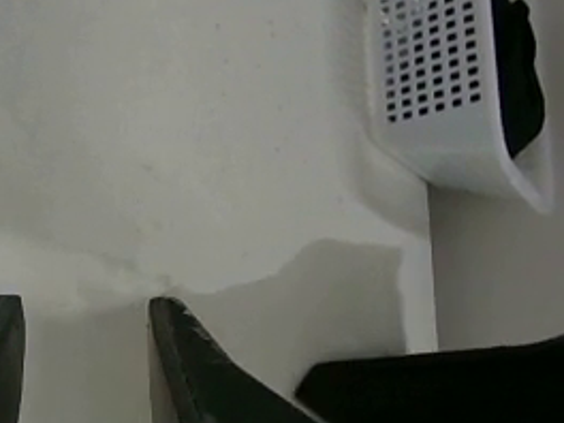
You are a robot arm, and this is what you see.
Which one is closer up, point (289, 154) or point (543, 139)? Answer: point (289, 154)
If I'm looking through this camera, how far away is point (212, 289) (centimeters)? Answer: 45.2
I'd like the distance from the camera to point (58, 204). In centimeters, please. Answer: 34.2
